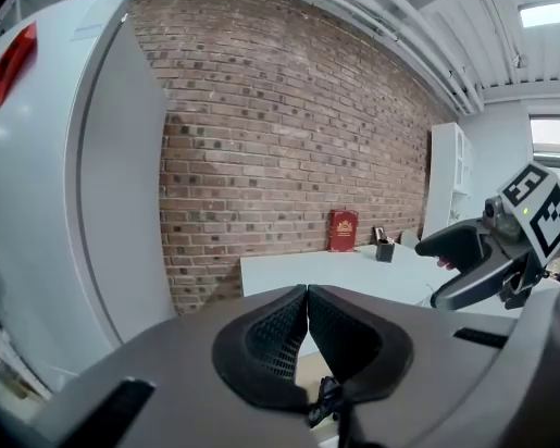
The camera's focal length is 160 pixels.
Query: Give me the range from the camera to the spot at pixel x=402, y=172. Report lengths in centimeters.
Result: 113.1
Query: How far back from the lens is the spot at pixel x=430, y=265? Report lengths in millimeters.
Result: 765
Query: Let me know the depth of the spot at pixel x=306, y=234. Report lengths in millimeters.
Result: 974
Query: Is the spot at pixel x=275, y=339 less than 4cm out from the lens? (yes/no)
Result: no
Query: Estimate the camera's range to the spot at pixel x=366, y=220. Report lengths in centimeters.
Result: 110.9
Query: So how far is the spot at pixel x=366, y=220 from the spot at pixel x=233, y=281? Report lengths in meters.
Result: 0.985
